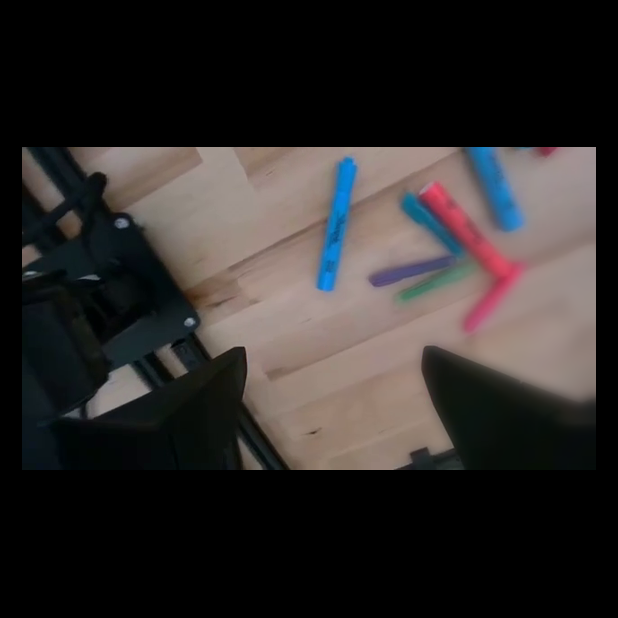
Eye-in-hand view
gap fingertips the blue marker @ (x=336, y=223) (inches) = 7.3
